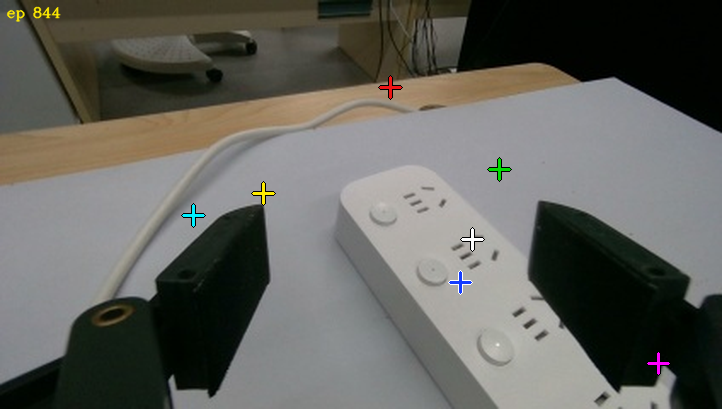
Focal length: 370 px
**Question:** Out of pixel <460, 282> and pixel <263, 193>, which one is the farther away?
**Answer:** That would be pixel <263, 193>.

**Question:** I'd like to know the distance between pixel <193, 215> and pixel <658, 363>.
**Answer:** That's roughly 0.224 m.

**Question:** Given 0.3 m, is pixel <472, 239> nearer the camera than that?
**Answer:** Yes.

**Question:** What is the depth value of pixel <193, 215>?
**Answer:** The camera is 0.225 m from pixel <193, 215>.

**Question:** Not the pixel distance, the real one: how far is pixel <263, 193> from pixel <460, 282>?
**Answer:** I'd say 0.139 m.

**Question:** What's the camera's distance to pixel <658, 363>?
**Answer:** It's roughly 0.069 m from the lens.

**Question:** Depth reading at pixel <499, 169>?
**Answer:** 0.291 m, roughly.

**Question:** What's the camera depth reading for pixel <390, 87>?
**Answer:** The camera is 0.410 m from pixel <390, 87>.

